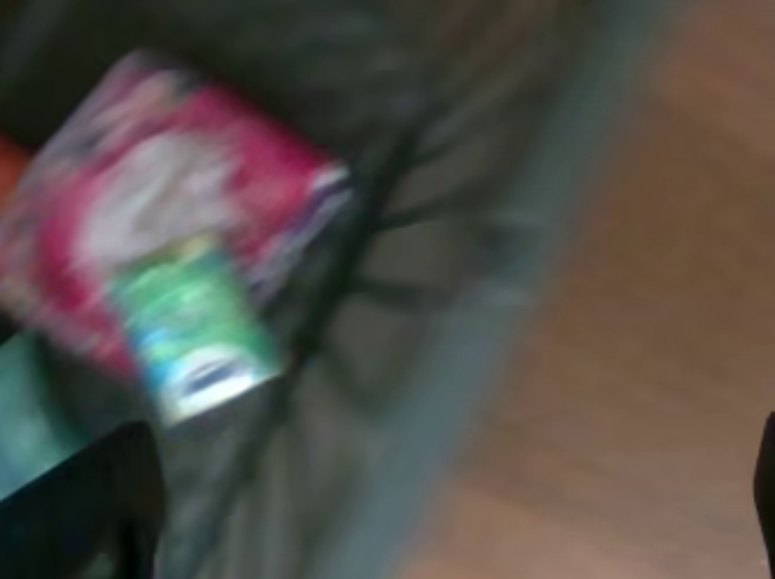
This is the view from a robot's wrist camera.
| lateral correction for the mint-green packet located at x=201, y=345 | left |
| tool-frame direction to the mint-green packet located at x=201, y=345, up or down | down |
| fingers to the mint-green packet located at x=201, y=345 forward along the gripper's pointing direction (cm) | 19.6 |
